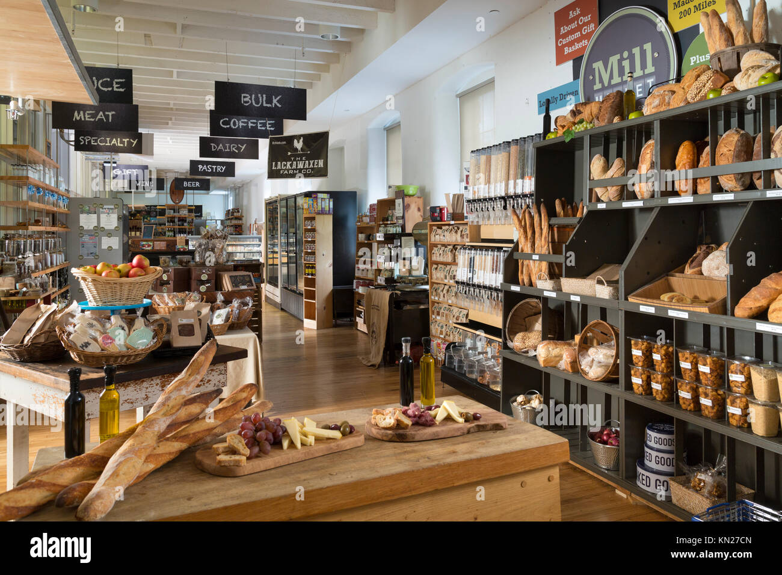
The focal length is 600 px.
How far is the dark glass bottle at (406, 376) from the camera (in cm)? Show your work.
Endpoints: (405, 337), (407, 406)
Physical span ≈ 29.2 cm
Span in the image = sqrt((407 - 405)^2 + (406 - 337)^2) = 69 px
Distance = focal length * physical span / span in the image = 600 * 29.2 / 69 = 253.9 cm
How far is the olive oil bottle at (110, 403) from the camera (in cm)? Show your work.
Endpoints: (109, 364), (109, 438)
Physical span ≈ 25.9 cm
Span in the image = 438 - 364 = 74 px
Distance = focal length * physical span / span in the image = 600 * 25.9 / 74 = 210.0 cm
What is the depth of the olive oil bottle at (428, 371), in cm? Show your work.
Endpoints: (427, 337), (427, 406)
Physical span ≈ 29.7 cm
Span in the image = 406 - 337 = 69 px
Distance = focal length * physical span / span in the image = 600 * 29.7 / 69 = 258.3 cm
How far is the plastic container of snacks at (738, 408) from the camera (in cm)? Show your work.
Endpoints: (737, 394), (737, 427)
Physical span ≈ 16.5 cm
Span in the image = 427 - 394 = 33 px
Distance = focal length * physical span / span in the image = 600 * 16.5 / 33 = 300.0 cm
